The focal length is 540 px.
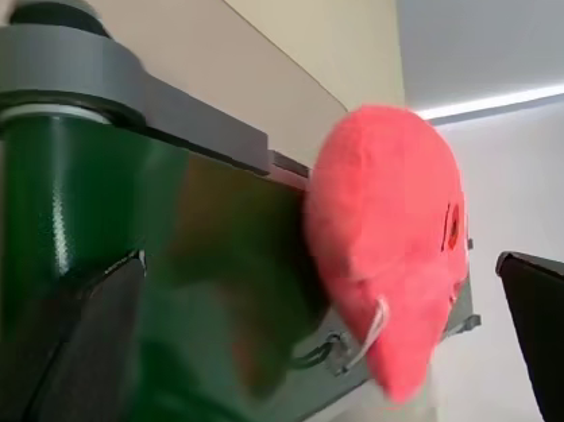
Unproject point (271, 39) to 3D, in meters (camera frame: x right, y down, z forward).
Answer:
(-0.007, -0.111, 0.351)

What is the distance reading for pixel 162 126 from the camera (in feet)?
0.384

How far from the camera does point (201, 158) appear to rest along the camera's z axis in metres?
0.127

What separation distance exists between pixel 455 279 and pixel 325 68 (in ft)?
1.063

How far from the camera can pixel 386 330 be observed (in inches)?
5.66

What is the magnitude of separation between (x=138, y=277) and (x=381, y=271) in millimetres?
68

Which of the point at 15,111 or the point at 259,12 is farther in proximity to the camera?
the point at 259,12

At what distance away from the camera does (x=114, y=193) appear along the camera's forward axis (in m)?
0.103

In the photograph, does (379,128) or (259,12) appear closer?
(379,128)

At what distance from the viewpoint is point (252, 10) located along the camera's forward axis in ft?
1.084

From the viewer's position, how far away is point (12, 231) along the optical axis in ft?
0.295

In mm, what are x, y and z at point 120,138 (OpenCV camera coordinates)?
(-32, -14, 106)

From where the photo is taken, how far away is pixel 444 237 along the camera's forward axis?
153 millimetres

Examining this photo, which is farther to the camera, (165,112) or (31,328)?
(165,112)

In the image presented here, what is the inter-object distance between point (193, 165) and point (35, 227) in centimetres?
4.2

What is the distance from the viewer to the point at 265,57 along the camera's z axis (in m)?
0.339

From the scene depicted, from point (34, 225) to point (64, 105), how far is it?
2.3cm

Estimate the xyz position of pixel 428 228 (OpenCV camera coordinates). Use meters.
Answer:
(0.041, 0.005, 0.149)

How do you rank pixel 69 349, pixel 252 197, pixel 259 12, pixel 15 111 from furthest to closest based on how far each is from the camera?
pixel 259 12
pixel 252 197
pixel 15 111
pixel 69 349

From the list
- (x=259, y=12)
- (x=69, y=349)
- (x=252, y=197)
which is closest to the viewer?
(x=69, y=349)

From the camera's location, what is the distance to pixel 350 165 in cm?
14.2

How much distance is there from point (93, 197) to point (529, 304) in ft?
0.266

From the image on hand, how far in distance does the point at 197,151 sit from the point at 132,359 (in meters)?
0.054
